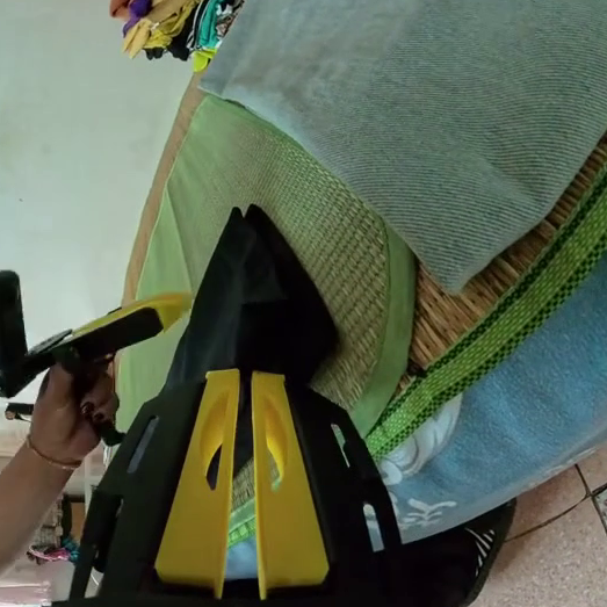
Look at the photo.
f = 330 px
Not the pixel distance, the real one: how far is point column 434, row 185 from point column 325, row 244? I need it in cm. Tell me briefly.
Roughly 13 centimetres in a straight line.
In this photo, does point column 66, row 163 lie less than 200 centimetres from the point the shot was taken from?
Yes.
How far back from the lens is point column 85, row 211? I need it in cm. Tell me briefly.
Approximately 121 centimetres.
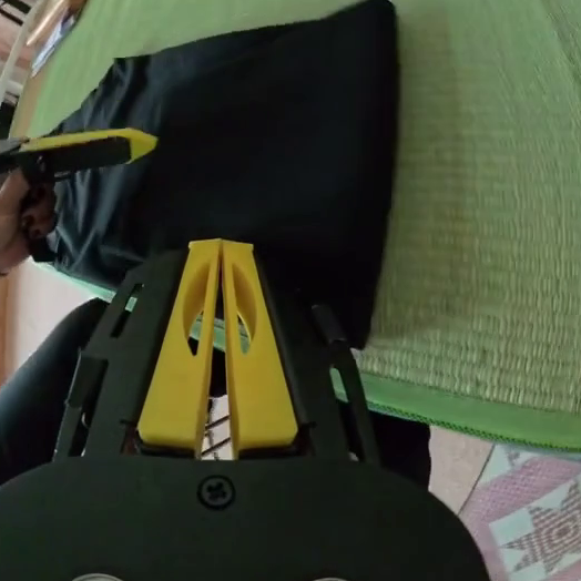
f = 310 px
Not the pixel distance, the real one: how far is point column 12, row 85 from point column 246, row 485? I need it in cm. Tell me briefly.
Roughly 336 centimetres in a straight line.
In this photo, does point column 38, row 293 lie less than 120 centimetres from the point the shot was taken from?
No.
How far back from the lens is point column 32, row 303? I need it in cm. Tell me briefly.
Approximately 245 centimetres.
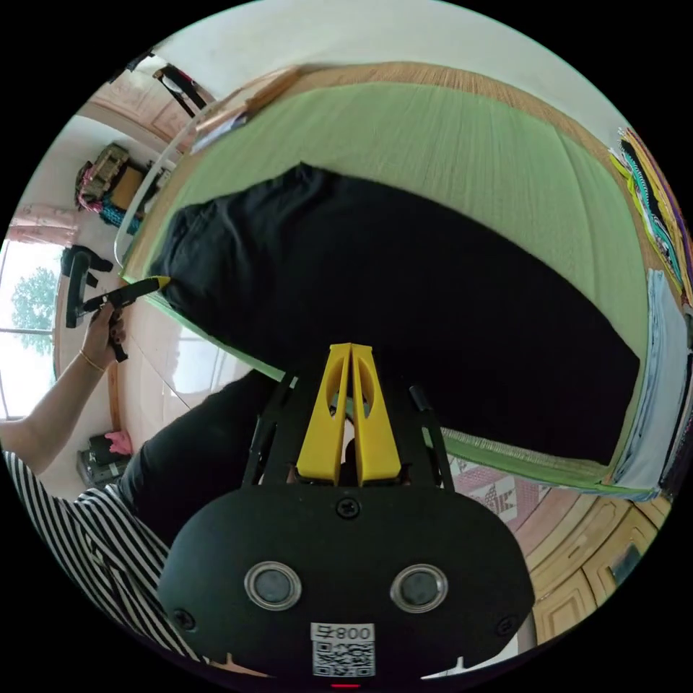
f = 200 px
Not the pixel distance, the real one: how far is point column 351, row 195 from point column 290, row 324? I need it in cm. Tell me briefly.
Roughly 26 centimetres in a straight line.
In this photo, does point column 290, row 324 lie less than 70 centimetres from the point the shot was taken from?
Yes.
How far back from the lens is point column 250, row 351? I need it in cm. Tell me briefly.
Approximately 33 centimetres.
